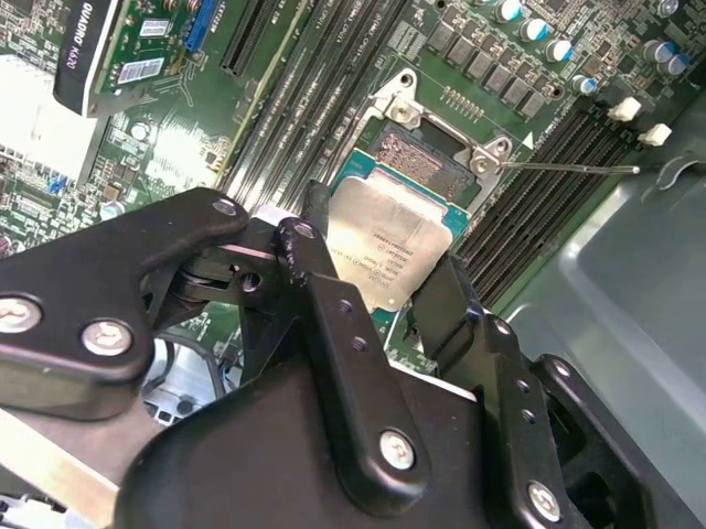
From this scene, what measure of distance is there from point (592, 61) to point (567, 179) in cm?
5.4

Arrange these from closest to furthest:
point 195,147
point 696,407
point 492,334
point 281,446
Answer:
point 281,446
point 492,334
point 696,407
point 195,147

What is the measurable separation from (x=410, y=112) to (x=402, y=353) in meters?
0.14

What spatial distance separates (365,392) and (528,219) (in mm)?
188

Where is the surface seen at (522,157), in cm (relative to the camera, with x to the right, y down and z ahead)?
(8.4, -5.2, 21.3)

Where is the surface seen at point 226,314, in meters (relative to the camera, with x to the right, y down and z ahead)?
(-0.072, 0.031, 0.254)

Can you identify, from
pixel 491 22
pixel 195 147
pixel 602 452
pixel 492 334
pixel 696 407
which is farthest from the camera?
pixel 195 147

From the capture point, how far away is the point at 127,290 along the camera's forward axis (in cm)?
6.8

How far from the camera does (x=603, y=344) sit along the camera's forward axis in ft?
0.61

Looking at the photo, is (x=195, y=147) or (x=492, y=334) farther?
(x=195, y=147)

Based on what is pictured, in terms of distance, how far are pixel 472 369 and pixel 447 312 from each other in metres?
0.03

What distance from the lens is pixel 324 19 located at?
183mm

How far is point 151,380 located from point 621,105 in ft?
0.99

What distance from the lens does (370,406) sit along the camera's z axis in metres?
0.07

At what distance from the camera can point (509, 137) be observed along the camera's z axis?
0.684ft

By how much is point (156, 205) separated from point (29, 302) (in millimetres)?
37

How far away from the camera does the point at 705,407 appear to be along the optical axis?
14.2 centimetres

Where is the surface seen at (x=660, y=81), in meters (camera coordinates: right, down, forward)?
(0.142, -0.083, 0.198)

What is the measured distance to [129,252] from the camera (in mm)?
76

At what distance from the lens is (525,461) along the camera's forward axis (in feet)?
0.24

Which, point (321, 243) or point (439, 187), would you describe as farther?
point (439, 187)

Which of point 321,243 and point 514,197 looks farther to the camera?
point 514,197

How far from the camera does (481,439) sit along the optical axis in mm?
82
